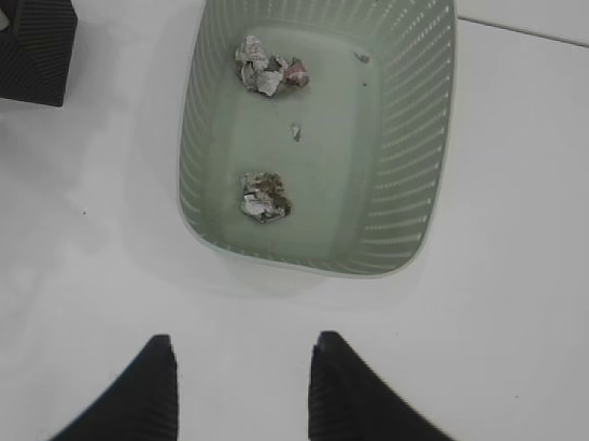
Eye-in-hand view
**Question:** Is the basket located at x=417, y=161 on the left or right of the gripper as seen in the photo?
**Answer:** right

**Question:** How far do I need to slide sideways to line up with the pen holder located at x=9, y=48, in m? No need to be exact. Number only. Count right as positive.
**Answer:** -0.13

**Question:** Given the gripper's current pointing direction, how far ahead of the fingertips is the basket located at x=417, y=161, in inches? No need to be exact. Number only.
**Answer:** 9

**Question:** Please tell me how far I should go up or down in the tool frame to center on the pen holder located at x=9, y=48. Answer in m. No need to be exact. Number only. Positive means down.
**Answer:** -0.05

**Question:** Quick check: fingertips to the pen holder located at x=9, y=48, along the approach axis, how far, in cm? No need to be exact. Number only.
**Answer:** 22

